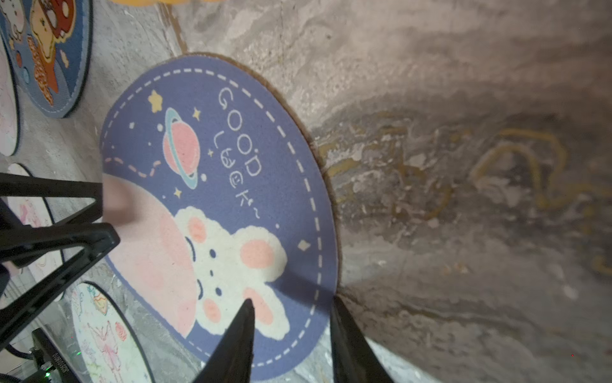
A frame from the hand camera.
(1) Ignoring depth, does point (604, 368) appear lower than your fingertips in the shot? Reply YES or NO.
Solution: YES.
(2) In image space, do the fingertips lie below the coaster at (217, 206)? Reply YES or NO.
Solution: YES.
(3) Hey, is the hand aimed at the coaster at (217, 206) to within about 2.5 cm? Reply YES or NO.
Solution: NO
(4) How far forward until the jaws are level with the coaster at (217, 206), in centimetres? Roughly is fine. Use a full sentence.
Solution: Moving straight along its axis, the tool tip reaches the level of the coaster at (217, 206) after 4 cm.
